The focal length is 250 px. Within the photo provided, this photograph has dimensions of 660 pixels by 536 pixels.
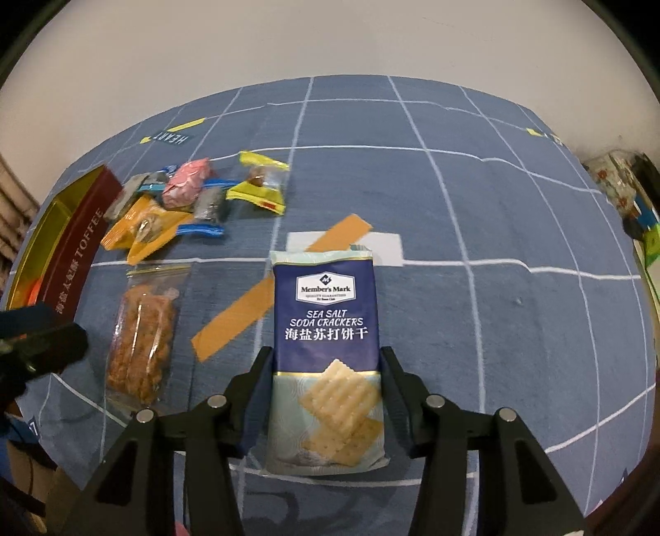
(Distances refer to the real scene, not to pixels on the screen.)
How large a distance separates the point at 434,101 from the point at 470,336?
0.32 m

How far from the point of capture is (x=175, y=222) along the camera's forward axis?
17.3 centimetres

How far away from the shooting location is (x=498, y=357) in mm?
115

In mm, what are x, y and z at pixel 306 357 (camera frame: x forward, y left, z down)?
(109, 8, 32)

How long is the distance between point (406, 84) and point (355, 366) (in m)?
0.40

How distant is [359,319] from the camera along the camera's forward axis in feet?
0.38

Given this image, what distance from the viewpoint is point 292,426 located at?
3.82 inches

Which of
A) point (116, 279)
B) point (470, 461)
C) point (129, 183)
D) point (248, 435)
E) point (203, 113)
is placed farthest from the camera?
point (203, 113)

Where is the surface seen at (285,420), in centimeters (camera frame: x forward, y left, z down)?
(9.8, 1.7, 5.8)

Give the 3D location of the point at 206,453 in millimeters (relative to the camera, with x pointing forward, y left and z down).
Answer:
(51, 32, 45)

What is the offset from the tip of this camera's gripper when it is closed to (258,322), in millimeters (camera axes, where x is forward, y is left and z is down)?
(10, 39, -16)

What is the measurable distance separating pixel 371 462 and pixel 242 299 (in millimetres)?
114

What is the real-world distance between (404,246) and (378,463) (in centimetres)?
12.4

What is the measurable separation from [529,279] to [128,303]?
0.27 m

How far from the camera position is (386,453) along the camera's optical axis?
0.10 m

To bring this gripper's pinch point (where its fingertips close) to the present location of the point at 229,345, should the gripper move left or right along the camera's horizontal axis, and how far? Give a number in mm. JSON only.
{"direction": "left", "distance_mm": 55}

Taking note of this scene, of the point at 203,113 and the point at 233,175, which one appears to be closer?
the point at 233,175

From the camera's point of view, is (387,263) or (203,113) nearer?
(387,263)

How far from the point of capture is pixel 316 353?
0.359 feet

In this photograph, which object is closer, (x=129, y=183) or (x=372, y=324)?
(x=372, y=324)

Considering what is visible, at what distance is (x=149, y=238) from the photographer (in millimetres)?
156

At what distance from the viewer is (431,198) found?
0.556ft

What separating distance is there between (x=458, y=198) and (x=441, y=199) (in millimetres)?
15

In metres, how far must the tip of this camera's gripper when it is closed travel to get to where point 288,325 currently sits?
0.03

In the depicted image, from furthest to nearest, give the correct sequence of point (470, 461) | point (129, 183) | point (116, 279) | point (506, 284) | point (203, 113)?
point (203, 113)
point (129, 183)
point (116, 279)
point (506, 284)
point (470, 461)

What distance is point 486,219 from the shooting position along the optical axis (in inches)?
6.19

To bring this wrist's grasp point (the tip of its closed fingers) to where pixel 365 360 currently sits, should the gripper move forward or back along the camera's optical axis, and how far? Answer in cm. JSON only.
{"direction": "back", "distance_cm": 2.2}
